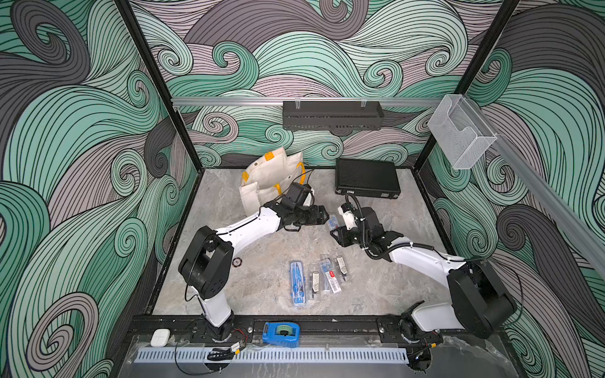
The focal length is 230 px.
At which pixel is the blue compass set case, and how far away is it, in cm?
(297, 276), 85.2 cm
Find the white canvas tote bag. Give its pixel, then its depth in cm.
(271, 176), 107.0 cm
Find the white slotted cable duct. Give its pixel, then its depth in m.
(141, 355), 0.710 m
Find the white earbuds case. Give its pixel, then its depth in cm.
(160, 338), 71.8 cm
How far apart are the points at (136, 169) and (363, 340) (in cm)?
95.0
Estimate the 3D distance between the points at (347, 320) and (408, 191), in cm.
67.9
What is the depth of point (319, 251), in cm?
93.6
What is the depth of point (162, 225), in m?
0.954
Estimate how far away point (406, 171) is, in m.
1.226
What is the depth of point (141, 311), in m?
0.822
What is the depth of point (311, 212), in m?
0.784
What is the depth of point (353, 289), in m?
0.835
